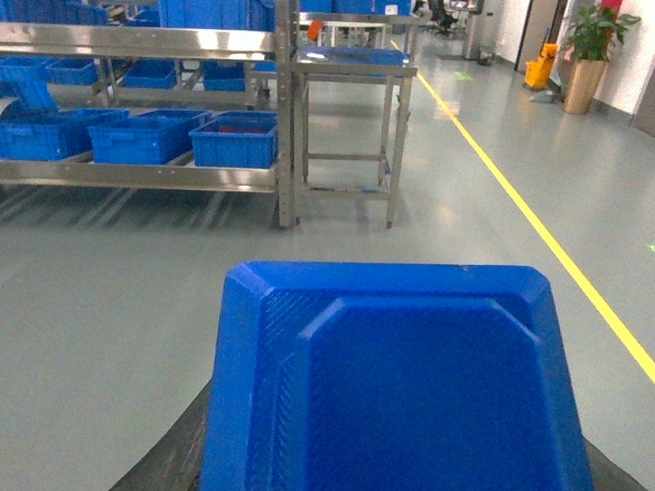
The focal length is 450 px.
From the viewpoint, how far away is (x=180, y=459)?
0.213 ft

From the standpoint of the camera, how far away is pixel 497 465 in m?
0.062

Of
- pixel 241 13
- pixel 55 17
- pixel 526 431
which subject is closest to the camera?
pixel 526 431

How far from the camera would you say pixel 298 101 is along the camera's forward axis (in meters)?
2.029

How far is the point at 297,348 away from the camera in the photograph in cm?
6.2

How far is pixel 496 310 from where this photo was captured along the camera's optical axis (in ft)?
0.211

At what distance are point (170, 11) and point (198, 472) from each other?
6.339 feet

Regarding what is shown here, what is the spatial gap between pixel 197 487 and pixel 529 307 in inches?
2.10

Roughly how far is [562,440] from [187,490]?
0.052 m

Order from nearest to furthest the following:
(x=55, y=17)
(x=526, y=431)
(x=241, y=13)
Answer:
1. (x=526, y=431)
2. (x=241, y=13)
3. (x=55, y=17)

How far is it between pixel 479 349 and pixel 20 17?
2282mm

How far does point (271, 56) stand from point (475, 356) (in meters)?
1.952

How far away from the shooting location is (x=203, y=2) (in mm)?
1667

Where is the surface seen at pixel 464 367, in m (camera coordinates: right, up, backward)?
(0.019, -0.017, -0.063)

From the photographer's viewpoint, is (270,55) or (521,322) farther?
(270,55)

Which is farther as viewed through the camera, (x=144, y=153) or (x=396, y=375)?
(x=144, y=153)

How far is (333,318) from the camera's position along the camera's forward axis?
62 millimetres

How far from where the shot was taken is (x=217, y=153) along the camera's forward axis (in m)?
1.980

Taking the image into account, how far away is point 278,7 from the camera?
5.686 feet

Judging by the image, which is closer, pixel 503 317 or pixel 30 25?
pixel 503 317

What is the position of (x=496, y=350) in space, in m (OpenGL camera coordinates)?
(0.024, -0.015, -0.063)

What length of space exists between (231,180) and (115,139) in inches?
20.95

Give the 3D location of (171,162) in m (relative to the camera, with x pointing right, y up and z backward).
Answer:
(-0.703, 0.374, -2.048)
